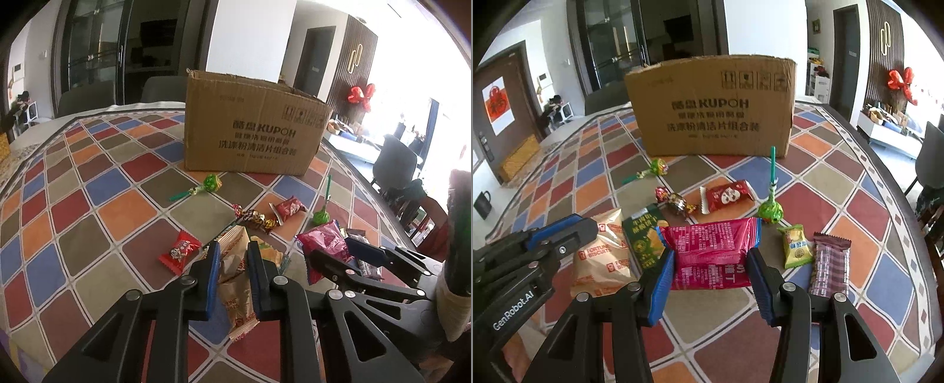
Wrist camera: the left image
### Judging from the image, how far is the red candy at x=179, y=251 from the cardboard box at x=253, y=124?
194 mm.

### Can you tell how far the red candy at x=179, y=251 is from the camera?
170 mm.

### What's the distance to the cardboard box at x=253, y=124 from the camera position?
243 mm.

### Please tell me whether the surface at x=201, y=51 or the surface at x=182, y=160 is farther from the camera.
The surface at x=201, y=51.

